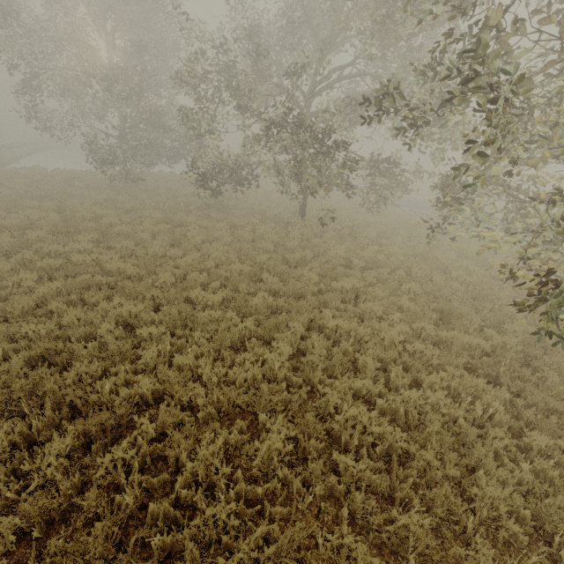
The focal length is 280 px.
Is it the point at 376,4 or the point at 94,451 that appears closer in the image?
the point at 94,451

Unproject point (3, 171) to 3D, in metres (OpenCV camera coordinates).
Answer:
(-21.97, -8.74, 22.28)

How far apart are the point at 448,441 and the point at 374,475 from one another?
4.41 ft

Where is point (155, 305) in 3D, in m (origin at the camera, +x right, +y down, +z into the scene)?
(-3.42, 0.63, 7.63)

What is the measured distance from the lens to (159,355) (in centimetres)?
589

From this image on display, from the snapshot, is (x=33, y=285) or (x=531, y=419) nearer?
(x=531, y=419)

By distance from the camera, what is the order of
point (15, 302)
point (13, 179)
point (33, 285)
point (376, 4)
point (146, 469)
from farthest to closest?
point (13, 179) > point (376, 4) > point (33, 285) > point (15, 302) > point (146, 469)

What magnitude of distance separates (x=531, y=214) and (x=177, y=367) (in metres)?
8.14

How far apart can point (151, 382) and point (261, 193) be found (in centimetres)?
2000

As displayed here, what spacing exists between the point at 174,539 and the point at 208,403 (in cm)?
190

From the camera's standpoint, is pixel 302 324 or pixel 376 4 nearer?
pixel 302 324

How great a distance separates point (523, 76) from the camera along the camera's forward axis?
12.4 ft

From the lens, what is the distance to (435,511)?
11.6 feet

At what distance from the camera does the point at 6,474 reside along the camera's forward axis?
3.61 metres

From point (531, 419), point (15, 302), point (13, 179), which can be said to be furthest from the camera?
point (13, 179)

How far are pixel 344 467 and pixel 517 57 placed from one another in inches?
284

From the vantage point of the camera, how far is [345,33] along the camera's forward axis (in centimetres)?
1382

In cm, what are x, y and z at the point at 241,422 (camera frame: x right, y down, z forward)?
(-65, 227, 456)

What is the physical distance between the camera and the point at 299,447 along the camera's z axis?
4320 mm

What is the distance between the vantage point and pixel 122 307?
6574 millimetres

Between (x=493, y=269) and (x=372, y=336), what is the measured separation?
841 cm

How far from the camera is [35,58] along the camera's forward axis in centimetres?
1619

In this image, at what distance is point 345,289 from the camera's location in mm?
8656
